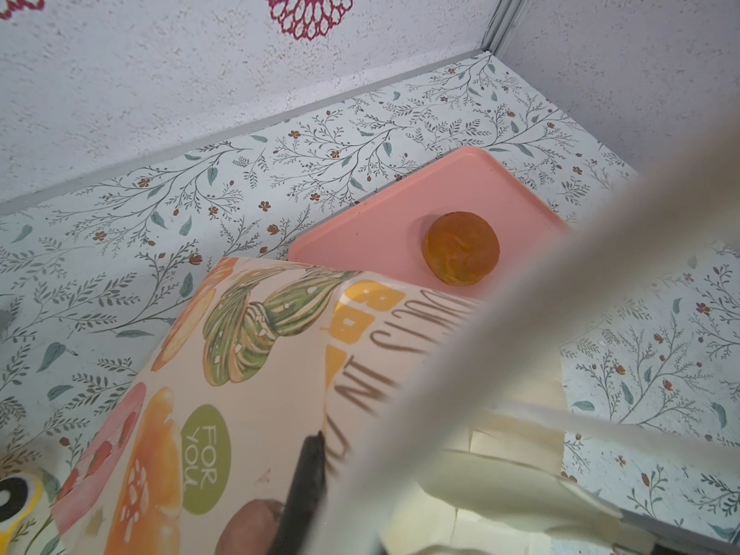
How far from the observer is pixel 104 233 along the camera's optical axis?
35.6cm

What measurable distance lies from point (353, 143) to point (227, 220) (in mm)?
241

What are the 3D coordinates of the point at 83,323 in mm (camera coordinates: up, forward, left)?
(-49, 307, 321)

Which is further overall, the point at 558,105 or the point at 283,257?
the point at 558,105

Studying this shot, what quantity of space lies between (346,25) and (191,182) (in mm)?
352

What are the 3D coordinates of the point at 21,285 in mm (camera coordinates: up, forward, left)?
(-9, 308, 406)

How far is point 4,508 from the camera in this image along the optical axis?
20.0 cm

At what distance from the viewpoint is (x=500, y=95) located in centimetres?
65.2

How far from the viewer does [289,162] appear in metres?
0.470

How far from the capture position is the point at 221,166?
43.8 centimetres

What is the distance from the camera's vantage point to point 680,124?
23.98 inches

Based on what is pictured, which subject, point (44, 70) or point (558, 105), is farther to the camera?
point (558, 105)

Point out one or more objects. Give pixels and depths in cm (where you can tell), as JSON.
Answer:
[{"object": "pale cord", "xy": [532, 312]}, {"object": "tray", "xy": [368, 241], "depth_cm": 43.1}]

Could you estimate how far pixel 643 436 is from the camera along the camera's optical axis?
39.3cm

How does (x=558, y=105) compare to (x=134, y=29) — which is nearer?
(x=134, y=29)

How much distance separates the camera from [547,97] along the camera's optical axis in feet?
2.403

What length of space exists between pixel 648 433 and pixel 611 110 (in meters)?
0.552

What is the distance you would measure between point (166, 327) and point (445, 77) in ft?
2.143
